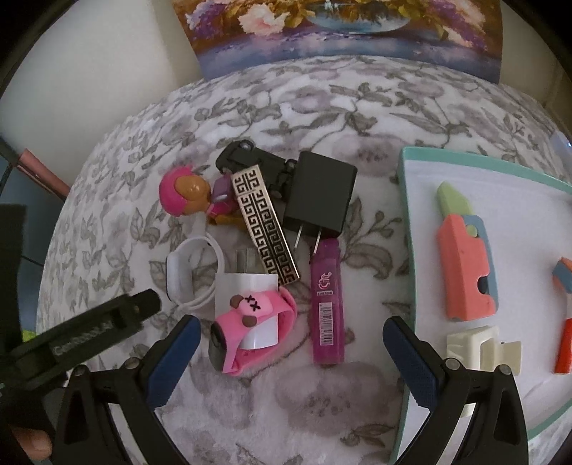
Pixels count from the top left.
**Could you tell me the width of the black plug adapter at x=322, y=183?**
3.7 centimeters.

**From this vantage point, how far off is the pink watch at x=253, y=309?**
9.7 centimeters.

**Estimate, in the real 3D scene, the distance from the black plug adapter at x=322, y=183 to the pink watch at x=253, y=309.**
8.7 centimeters.

